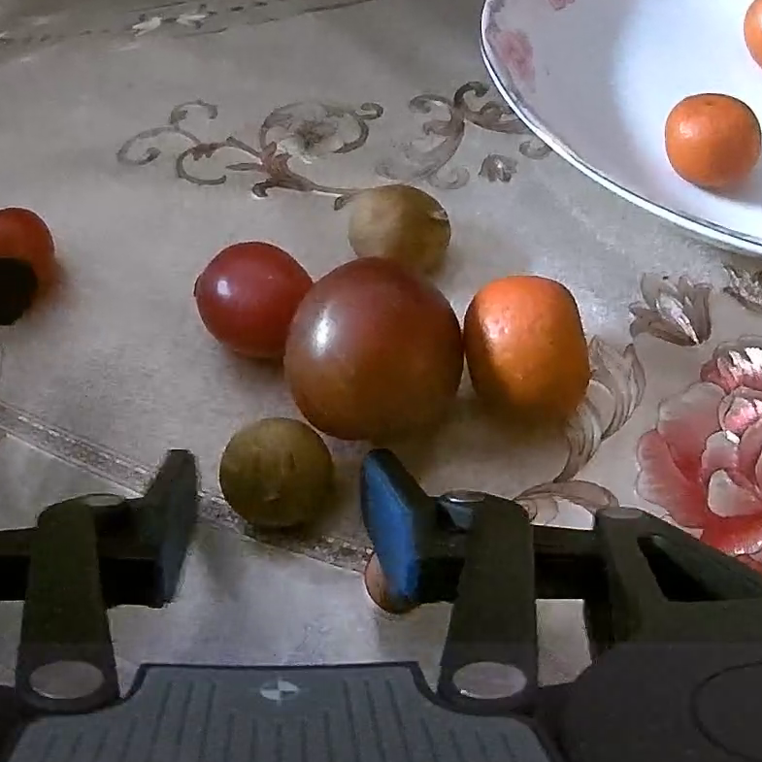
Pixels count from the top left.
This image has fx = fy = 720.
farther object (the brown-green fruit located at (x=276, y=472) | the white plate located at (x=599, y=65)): the white plate
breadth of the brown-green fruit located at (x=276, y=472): 1.0 inches
